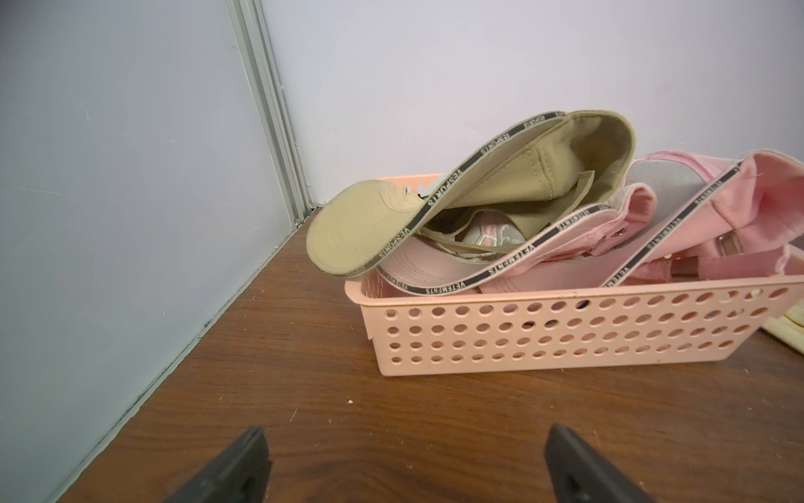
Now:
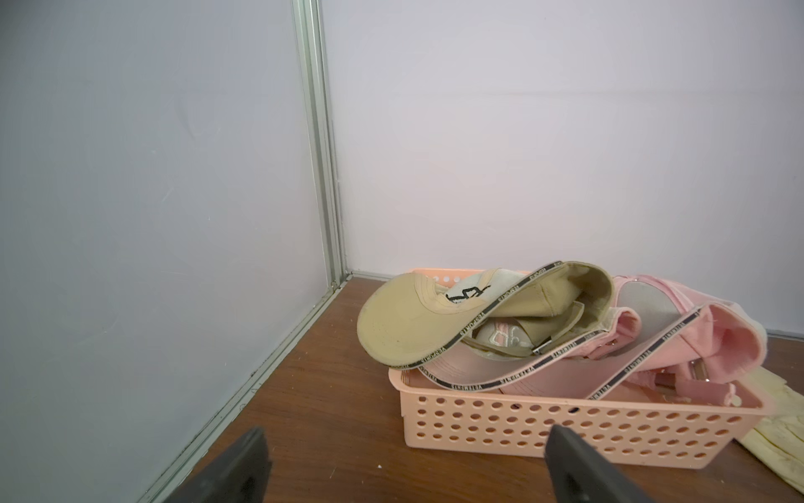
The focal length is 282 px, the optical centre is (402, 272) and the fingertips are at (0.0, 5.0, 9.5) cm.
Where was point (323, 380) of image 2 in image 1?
[283, 317]
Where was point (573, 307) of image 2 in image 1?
[578, 182]
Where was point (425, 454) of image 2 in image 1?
[405, 382]
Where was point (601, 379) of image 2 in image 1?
[616, 264]
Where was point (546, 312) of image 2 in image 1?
[543, 193]
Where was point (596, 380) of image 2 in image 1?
[609, 268]
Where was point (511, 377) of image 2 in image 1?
[503, 263]
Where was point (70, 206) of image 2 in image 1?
out of view
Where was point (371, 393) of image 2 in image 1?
[339, 324]
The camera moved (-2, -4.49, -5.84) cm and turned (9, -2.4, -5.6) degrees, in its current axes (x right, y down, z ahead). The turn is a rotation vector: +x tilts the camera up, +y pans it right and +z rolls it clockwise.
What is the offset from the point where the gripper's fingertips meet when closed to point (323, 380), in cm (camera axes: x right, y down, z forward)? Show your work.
Match in image 1: (283, 317)
Lens distortion: small
Without the rotation = (283, 317) rotated by (-9, 2.4, 5.6) degrees = (287, 351)
Shift in x = 287 - 323 = -36 px
Pixels from centre = 287 - 402 = -115 px
Depth = (focal length · move right - pixels from centre · move ahead) / shift = (282 · (-2) - (-115) · (-5.84)) / (-36) = (-564 - 671.6) / (-36) = -1235.6 / (-36) = 34.3 cm
Right of the camera ≈ -9.6 cm
Down from the camera ≈ 12.2 cm
Offset = (right, down, depth) - fingertips = (-9.6, 12.2, 34.3) - (0.0, 5.0, 9.5) = (-9.6, 7.2, 24.8) cm
Would the fingertips close on that exact spot? no
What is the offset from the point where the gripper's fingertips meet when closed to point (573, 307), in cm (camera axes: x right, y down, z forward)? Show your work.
Match in image 1: (578, 182)
Lens distortion: small, but non-square pixels can throw off triangulation
Estimated depth ≈ 25.7 cm
Right of the camera ≈ 15.6 cm
Down from the camera ≈ 2.9 cm
Offset = (right, down, depth) - fingertips = (15.6, 2.9, 25.7) - (0.0, 5.0, 9.5) = (15.6, -2.1, 16.2) cm
Would the fingertips close on that exact spot? no
